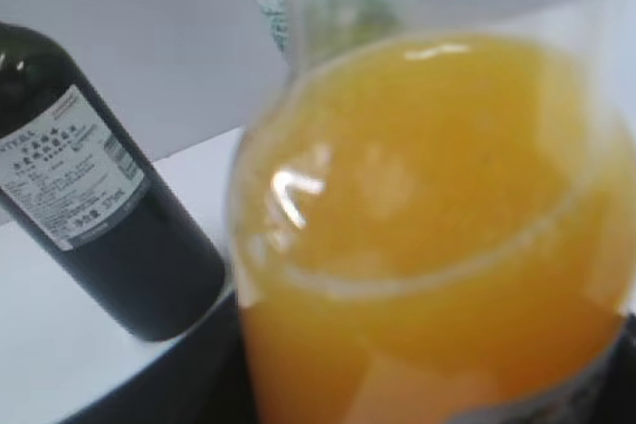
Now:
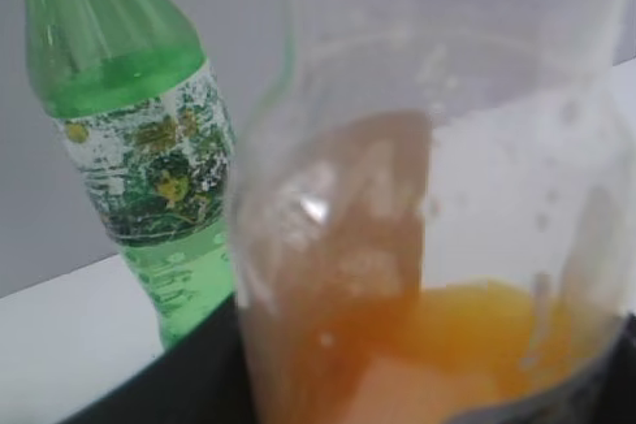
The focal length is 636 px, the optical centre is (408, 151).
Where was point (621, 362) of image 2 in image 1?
on the gripper
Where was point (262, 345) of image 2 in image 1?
on the gripper
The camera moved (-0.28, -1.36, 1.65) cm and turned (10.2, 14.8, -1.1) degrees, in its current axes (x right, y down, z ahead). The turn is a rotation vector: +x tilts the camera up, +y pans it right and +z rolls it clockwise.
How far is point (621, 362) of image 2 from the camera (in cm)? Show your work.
In image 1: it moves with the camera, so can't triangulate
Estimated depth ~ 8.6 cm
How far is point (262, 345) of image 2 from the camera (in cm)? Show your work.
In image 1: it moves with the camera, so can't triangulate
Estimated depth ~ 10.1 cm
